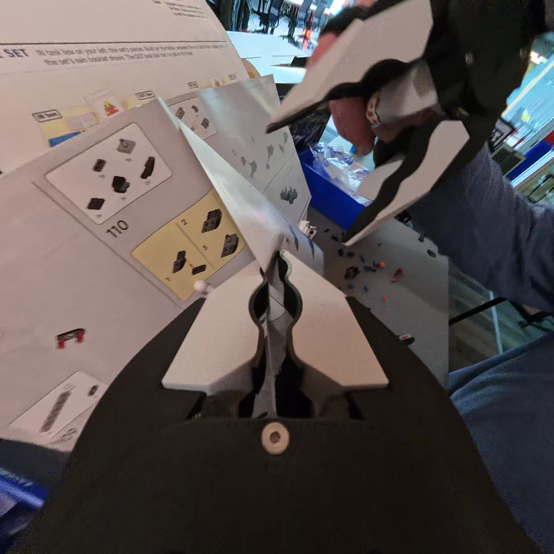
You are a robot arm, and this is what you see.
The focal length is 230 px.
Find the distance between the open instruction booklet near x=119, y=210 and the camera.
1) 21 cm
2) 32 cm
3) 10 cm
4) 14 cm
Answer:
4
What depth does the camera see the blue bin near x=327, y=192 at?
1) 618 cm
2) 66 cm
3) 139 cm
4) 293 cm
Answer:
2
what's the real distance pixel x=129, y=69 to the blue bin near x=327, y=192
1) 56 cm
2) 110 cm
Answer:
1
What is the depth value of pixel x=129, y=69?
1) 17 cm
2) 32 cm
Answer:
1
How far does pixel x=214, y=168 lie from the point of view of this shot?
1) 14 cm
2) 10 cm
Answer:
1
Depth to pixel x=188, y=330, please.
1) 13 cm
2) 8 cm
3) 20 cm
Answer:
2
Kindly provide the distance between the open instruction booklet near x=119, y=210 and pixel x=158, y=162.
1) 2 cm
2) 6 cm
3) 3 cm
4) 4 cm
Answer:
4
